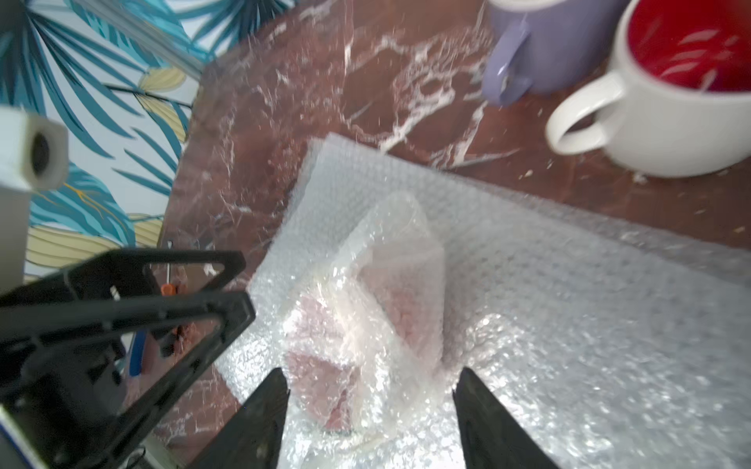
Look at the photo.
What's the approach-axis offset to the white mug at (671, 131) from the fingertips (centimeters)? 8.3 cm
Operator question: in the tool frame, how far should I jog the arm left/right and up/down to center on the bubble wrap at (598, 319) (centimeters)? Right 15.0 cm, down 3.9 cm
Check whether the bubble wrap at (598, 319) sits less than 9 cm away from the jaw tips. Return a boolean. False
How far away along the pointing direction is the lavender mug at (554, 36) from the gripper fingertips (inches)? 5.5 in
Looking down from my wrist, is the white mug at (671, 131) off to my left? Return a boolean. False
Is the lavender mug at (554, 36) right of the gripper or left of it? Right
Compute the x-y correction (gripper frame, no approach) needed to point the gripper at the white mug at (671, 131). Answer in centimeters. Right 15.6 cm, up 7.0 cm
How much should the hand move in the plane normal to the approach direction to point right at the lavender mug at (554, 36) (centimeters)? Right 11.6 cm, up 11.6 cm
